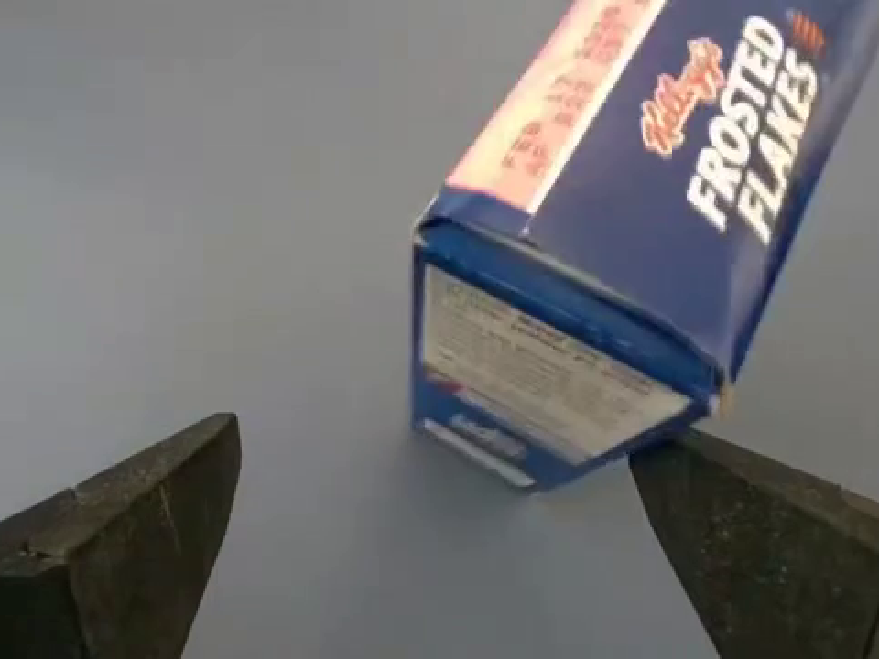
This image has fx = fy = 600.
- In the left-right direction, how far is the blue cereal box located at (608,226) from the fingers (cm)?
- Right by 1.7cm
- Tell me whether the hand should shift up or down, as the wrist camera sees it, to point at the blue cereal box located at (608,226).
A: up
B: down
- A
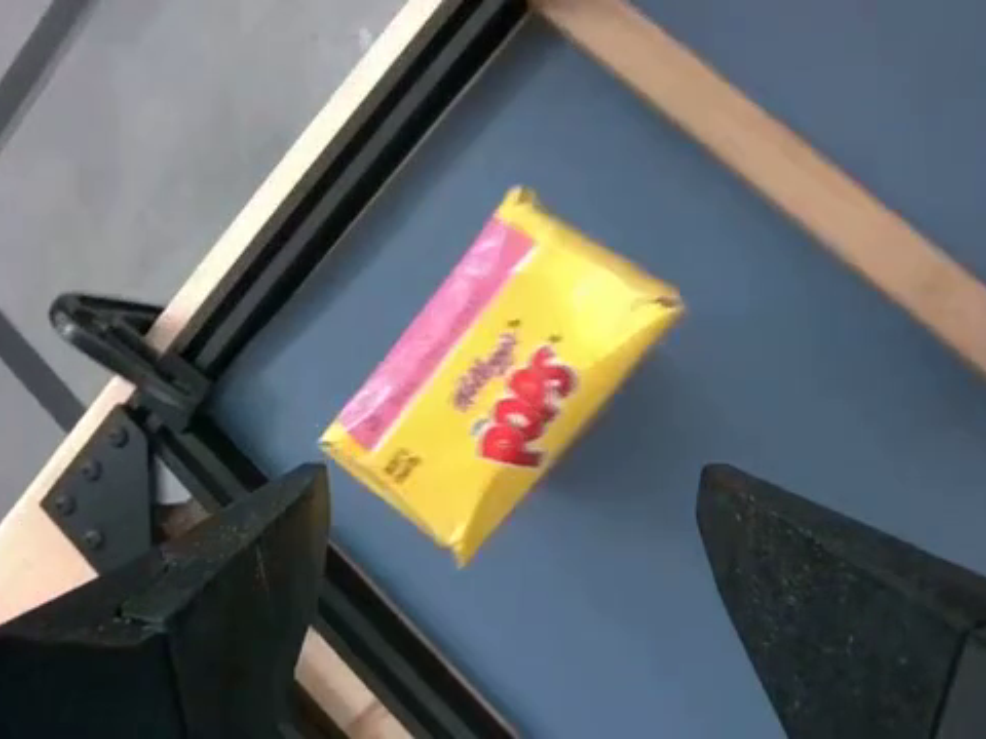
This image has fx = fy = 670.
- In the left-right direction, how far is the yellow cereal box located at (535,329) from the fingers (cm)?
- Right by 0.5cm
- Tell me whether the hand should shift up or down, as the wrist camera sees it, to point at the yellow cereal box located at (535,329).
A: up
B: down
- A
